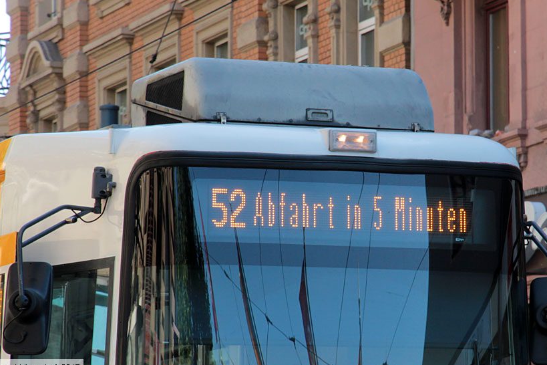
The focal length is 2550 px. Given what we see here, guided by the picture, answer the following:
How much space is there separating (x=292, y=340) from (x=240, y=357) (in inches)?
10.9

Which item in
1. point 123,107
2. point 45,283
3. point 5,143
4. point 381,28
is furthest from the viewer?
point 123,107

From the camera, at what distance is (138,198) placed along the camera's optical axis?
11.8 m

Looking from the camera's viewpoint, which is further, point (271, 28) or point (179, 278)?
point (271, 28)

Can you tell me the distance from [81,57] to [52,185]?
41.2 metres

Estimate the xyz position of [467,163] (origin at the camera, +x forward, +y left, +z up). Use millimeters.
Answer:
(12392, -942, 93)

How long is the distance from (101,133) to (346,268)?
1.60 metres

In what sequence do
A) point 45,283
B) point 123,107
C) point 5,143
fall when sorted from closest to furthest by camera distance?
1. point 45,283
2. point 5,143
3. point 123,107

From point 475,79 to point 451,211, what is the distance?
20.4 m

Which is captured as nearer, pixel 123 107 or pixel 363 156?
pixel 363 156

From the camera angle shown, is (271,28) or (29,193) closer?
(29,193)

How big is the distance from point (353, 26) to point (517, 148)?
9220mm

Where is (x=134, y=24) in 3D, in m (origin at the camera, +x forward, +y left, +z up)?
(49.26, 2.68, 3.05)

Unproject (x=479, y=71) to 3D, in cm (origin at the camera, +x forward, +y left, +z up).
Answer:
(3250, -262, 141)

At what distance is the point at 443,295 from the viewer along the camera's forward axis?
11.9 meters

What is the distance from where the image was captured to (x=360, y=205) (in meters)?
11.9

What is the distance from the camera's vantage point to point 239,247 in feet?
37.8

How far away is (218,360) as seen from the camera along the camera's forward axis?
11.2 meters

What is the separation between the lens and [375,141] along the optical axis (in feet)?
40.3

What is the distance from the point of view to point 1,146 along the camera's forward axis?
13.4m

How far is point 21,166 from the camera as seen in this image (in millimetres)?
13009

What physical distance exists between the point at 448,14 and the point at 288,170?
21640 mm

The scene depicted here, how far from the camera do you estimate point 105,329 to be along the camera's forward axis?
1179 cm
